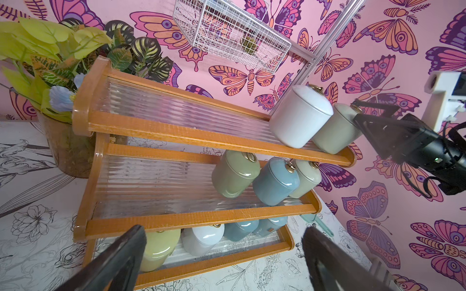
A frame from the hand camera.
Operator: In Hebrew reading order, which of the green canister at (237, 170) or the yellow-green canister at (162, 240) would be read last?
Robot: the yellow-green canister
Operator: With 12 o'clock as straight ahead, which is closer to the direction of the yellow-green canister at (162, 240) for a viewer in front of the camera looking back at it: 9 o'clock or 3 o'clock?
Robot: 3 o'clock
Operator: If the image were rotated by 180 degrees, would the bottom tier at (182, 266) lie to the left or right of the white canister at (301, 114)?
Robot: right
